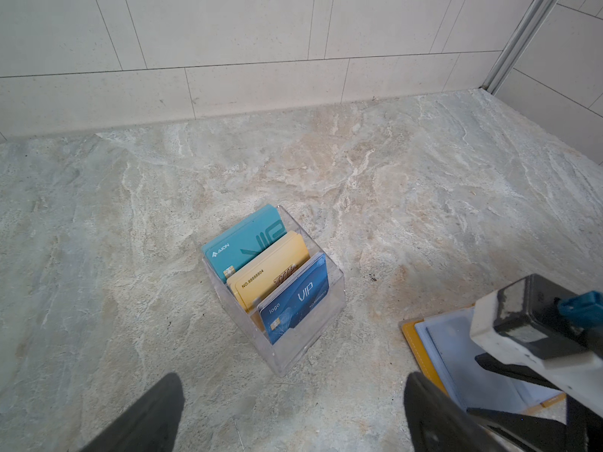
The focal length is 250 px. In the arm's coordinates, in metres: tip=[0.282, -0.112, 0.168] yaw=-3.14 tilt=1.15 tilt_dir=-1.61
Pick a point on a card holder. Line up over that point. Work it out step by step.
Card holder: pixel (410, 336)
Where the gripper would land: (274, 430)
Error right in the picture ≈ 0.145 m
Error up in the picture ≈ 0.076 m
Picture right, in the arm's axes = (cos(yaw), sin(yaw)) = (cos(-3.14), sin(-3.14)) = (-1.000, -0.002)
Picture up, in the arm's axes = (-sin(yaw), cos(yaw)) = (0.002, -1.000)
Move = error right × picture right + error up × picture up = 0.145 × (-1.000, -0.002) + 0.076 × (0.002, -1.000) = (-0.145, -0.076) m
Target = tip + move = (0.282, -0.112) + (-0.145, -0.076) = (0.137, -0.188) m
Length of the move = √((-0.145)² + (-0.076)²) = 0.164 m
Lined up already (within 0.02 m)? 0.164 ≥ 0.02, so no
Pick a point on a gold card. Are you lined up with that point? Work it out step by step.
Gold card: pixel (272, 269)
Where the gripper would land: (274, 430)
Error right in the picture ≈ -0.008 m
Error up in the picture ≈ 0.117 m
Picture right, in the arm's axes = (cos(yaw), sin(yaw)) = (cos(-3.14), sin(-3.14)) = (-1.000, -0.002)
Picture up, in the arm's axes = (-sin(yaw), cos(yaw)) = (0.002, -1.000)
Move = error right × picture right + error up × picture up = -0.008 × (-1.000, -0.002) + 0.117 × (0.002, -1.000) = (0.008, -0.117) m
Target = tip + move = (0.282, -0.112) + (0.008, -0.117) = (0.290, -0.229) m
Length of the move = √(0.008² + (-0.117)²) = 0.117 m
Lined up (within 0.02 m)? 0.117 ≥ 0.02, so no
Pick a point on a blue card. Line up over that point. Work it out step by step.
Blue card: pixel (296, 301)
Where the gripper would land: (274, 430)
Error right in the picture ≈ 0.016 m
Error up in the picture ≈ 0.096 m
Picture right, in the arm's axes = (cos(yaw), sin(yaw)) = (cos(-3.14), sin(-3.14)) = (-1.000, -0.002)
Picture up, in the arm's axes = (-sin(yaw), cos(yaw)) = (0.002, -1.000)
Move = error right × picture right + error up × picture up = 0.016 × (-1.000, -0.002) + 0.096 × (0.002, -1.000) = (-0.016, -0.096) m
Target = tip + move = (0.282, -0.112) + (-0.016, -0.096) = (0.266, -0.208) m
Length of the move = √((-0.016)² + (-0.096)²) = 0.097 m
Lined up already (within 0.02 m)? 0.097 ≥ 0.02, so no
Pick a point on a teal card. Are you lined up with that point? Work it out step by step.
Teal card: pixel (244, 247)
Where the gripper would land: (274, 430)
Error right in the picture ≈ -0.038 m
Error up in the picture ≈ 0.135 m
Picture right, in the arm's axes = (cos(yaw), sin(yaw)) = (cos(-3.14), sin(-3.14)) = (-1.000, -0.002)
Picture up, in the arm's axes = (-sin(yaw), cos(yaw)) = (0.002, -1.000)
Move = error right × picture right + error up × picture up = -0.038 × (-1.000, -0.002) + 0.135 × (0.002, -1.000) = (0.038, -0.135) m
Target = tip + move = (0.282, -0.112) + (0.038, -0.135) = (0.320, -0.247) m
Length of the move = √(0.038² + (-0.135)²) = 0.140 m
Lined up (within 0.02 m)? 0.140 ≥ 0.02, so no
